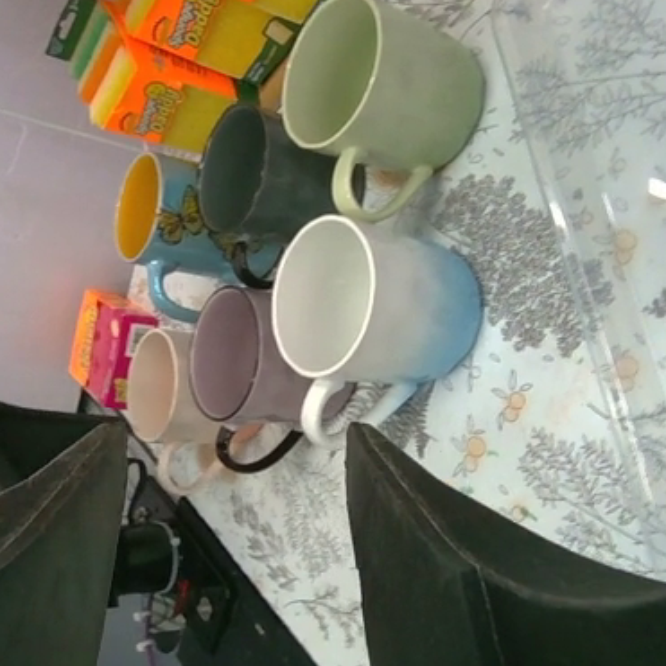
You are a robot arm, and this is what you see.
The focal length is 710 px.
What camera-frame translation would place the blue-grey textured mug near (162, 232) exactly where the tray near (665, 85) is (left/right, up/down, forward/back)?
[A] right by 25.2 cm, up by 3.9 cm, back by 18.8 cm
[B] left by 25.2 cm, down by 3.9 cm, back by 18.8 cm
[C] left by 25.2 cm, up by 3.9 cm, back by 18.8 cm
[D] right by 25.2 cm, down by 3.9 cm, back by 18.8 cm
Answer: [A]
Please state how far the cream mug near (381, 88) has to travel left/right, up/down and forward/back, in directions relative to the camera, to get to the blue-grey textured mug near (162, 232).
[A] right by 13.0 cm, down by 5.2 cm, forward by 14.4 cm
[B] left by 13.0 cm, up by 5.2 cm, forward by 14.4 cm
[C] right by 13.0 cm, up by 5.2 cm, forward by 14.4 cm
[D] left by 13.0 cm, down by 5.2 cm, forward by 14.4 cm
Answer: [D]
Does the cream mug near (381, 88) measure over 6 cm across?
[A] Yes
[B] No
Answer: [A]
